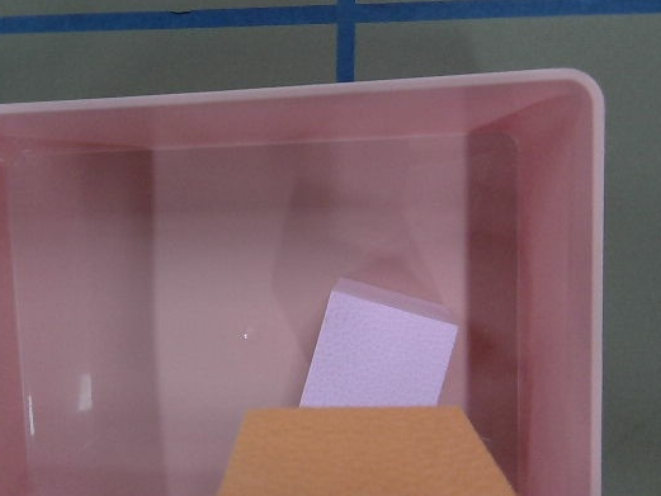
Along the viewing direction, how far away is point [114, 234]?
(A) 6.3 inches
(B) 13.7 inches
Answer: (B) 13.7 inches
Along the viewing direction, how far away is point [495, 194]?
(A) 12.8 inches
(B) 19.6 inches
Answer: (A) 12.8 inches
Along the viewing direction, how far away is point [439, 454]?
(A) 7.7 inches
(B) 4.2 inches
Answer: (B) 4.2 inches
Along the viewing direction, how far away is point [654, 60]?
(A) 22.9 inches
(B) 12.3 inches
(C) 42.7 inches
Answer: (B) 12.3 inches
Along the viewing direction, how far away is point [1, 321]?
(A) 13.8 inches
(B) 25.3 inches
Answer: (A) 13.8 inches
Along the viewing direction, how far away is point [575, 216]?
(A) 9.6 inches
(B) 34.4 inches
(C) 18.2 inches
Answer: (A) 9.6 inches
